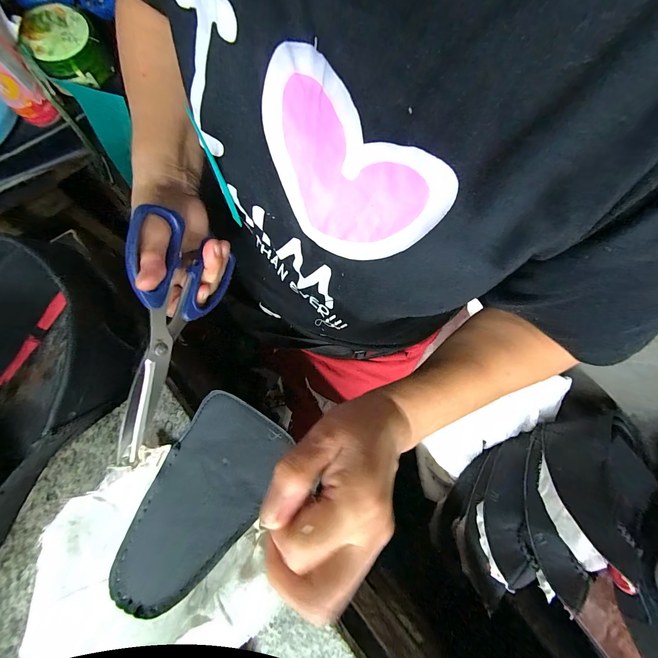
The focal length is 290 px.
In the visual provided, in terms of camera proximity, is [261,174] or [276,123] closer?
[276,123]

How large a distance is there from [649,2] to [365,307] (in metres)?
0.180

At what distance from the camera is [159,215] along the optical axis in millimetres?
223

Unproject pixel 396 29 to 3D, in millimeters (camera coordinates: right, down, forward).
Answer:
(25, -111, 107)

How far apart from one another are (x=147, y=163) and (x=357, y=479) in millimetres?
292

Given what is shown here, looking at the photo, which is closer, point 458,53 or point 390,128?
point 458,53

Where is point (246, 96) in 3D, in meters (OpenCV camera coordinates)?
(-0.047, -0.133, 0.166)

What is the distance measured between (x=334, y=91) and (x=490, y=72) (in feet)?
0.212

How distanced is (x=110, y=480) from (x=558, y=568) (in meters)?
0.474

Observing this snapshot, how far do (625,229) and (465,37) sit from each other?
0.098 meters

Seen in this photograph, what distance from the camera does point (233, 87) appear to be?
0.547ft

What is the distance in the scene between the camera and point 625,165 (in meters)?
0.105

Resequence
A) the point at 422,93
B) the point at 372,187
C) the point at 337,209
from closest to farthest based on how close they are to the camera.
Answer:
the point at 422,93 < the point at 372,187 < the point at 337,209

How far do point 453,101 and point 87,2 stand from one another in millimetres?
651

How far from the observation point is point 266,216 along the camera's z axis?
229 millimetres

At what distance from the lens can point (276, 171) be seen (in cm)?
19.3

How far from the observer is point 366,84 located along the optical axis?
123mm

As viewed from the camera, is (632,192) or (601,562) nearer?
(632,192)

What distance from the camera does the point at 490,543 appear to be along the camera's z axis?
0.376 m

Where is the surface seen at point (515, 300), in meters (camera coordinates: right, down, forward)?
(0.138, -0.021, 0.214)

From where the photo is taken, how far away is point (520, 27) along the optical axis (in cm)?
9.4

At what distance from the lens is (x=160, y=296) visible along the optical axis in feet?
0.736

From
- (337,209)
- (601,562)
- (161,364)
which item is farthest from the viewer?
(601,562)
